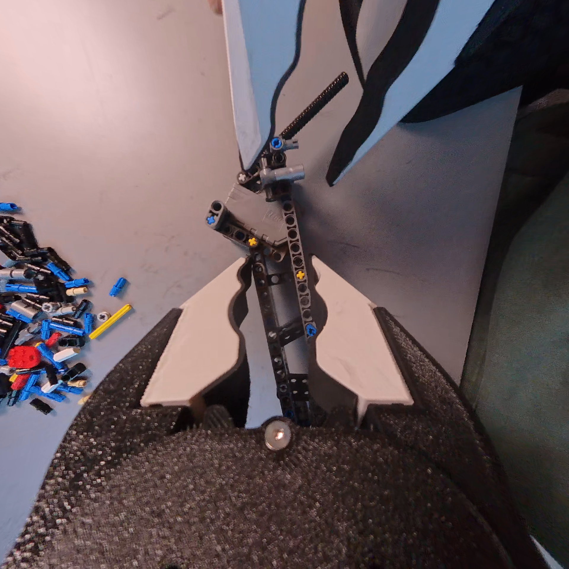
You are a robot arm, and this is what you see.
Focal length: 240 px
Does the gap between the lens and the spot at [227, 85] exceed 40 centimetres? no
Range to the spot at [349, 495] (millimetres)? ~44 millimetres
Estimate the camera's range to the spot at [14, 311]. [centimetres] ~17.8 centimetres
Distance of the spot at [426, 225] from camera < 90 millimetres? no
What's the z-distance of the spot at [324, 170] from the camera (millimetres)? ~185 millimetres
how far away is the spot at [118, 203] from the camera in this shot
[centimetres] ~17.7 centimetres
